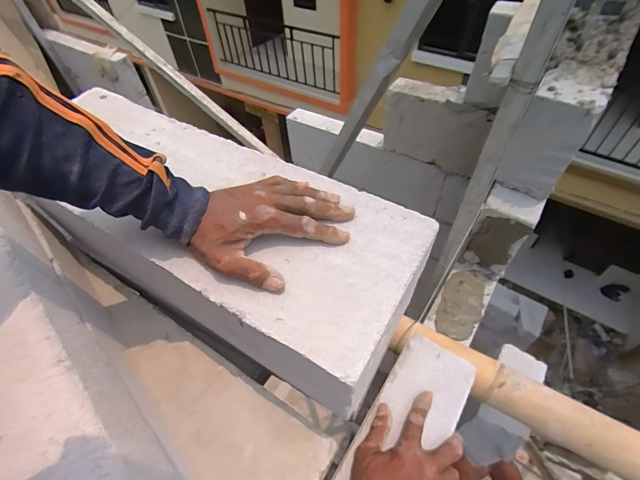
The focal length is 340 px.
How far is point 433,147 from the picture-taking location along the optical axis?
1.016m

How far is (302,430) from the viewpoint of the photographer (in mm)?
434

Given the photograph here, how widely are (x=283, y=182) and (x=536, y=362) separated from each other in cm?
76.5

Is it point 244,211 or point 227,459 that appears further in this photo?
point 227,459

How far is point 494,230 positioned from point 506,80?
337 millimetres

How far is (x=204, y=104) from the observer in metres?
1.311

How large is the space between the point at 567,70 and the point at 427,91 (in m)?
0.373

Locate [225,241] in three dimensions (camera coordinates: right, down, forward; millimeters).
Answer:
(-90, 2, 329)

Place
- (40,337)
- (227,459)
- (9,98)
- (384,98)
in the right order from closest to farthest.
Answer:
1. (9,98)
2. (40,337)
3. (227,459)
4. (384,98)

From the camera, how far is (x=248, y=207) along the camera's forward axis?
33.7cm

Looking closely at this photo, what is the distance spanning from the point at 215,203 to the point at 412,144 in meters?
0.851

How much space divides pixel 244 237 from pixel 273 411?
0.832ft

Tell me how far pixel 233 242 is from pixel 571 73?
63.1 centimetres

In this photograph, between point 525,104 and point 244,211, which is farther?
point 525,104

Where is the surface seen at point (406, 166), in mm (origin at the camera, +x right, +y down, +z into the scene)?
(284, -242, 1125)

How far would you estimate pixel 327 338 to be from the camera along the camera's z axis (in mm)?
300

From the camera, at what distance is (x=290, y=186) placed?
37.6cm

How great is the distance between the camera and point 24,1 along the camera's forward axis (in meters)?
1.861

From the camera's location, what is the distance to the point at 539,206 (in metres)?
0.677

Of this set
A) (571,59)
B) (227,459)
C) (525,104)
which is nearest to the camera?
(227,459)

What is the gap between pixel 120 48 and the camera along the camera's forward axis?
1.762 meters

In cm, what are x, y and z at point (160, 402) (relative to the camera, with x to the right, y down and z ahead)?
(-21.2, 21.7, 45.5)
